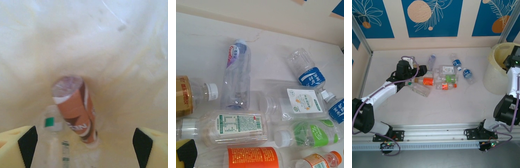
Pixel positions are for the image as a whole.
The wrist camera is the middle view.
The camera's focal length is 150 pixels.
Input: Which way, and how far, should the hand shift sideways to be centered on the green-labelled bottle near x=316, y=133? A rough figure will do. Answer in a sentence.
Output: I need to move sideways to line up with the green-labelled bottle near x=316, y=133, and the move is 0.10 m to the right.
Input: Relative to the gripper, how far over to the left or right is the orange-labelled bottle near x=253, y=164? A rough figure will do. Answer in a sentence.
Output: Measured sideways from the fingers, the position of the orange-labelled bottle near x=253, y=164 is 0.02 m to the left.
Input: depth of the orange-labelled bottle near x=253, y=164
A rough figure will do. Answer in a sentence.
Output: Along the camera's viewing axis, the orange-labelled bottle near x=253, y=164 is 0.21 m out.
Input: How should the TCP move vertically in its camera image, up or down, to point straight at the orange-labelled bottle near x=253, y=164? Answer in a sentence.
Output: For the jaws to point directly at the orange-labelled bottle near x=253, y=164, the camera frame direction is down.
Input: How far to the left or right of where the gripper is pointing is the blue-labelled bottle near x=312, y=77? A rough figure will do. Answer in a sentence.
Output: To line the gripper up with the blue-labelled bottle near x=312, y=77, it needs to move 0.12 m to the right.
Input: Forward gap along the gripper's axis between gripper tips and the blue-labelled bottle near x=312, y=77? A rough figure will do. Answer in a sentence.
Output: The forward distance from the fingertips along the gripper's axis to the blue-labelled bottle near x=312, y=77 is 0.31 m.
